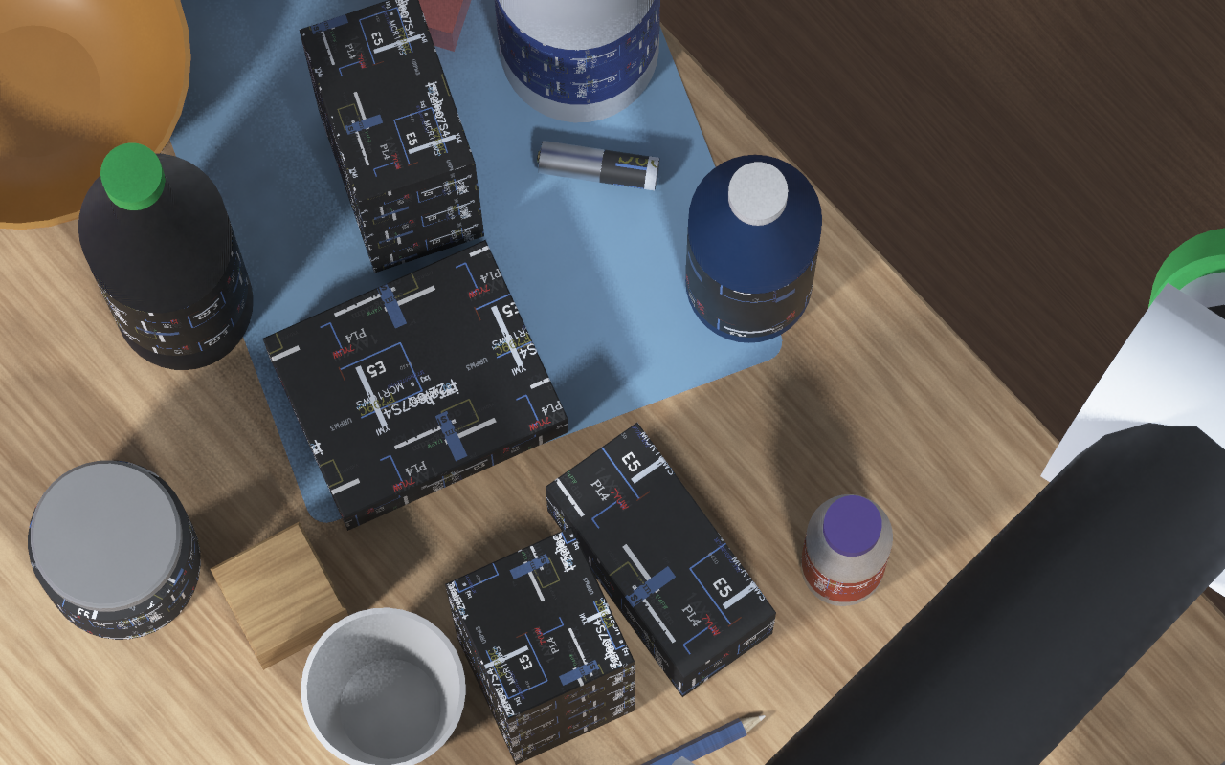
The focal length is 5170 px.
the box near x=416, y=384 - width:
0.4 feet
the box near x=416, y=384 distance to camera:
9.1 feet
